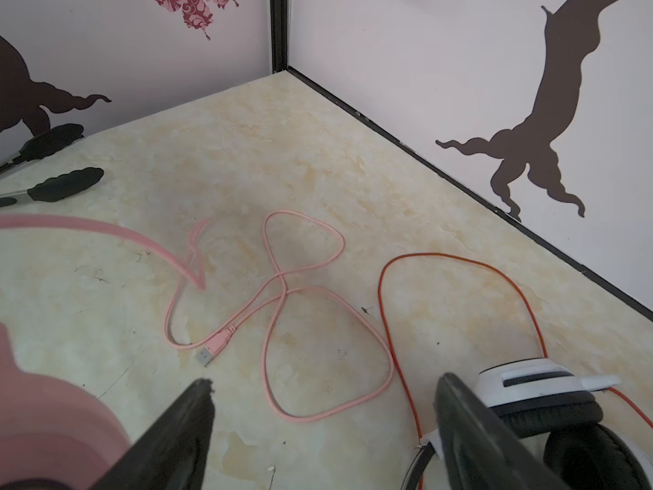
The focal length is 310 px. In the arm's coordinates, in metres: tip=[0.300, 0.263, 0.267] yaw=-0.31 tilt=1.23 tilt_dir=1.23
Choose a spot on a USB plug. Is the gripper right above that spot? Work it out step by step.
USB plug: pixel (208, 354)
Where the gripper would land: (297, 484)
Error right in the picture ~ -0.103 m
Error up in the picture ~ 0.105 m
Picture right, in the arm's axes = (cos(yaw), sin(yaw)) = (cos(-0.31), sin(-0.31)) = (0.952, -0.305)
Picture up, in the arm's axes = (-sin(yaw), cos(yaw)) = (0.305, 0.952)
Move = error right * picture right + error up * picture up = -0.103 * (0.952, -0.305) + 0.105 * (0.305, 0.952) = (-0.066, 0.131) m
Target = tip + move = (0.300, 0.263) + (-0.066, 0.131) = (0.234, 0.394) m
Distance to move = sqrt((-0.066)**2 + 0.131**2) = 0.147 m
Lined up (within 0.02 m)? 0.147 >= 0.02, so no
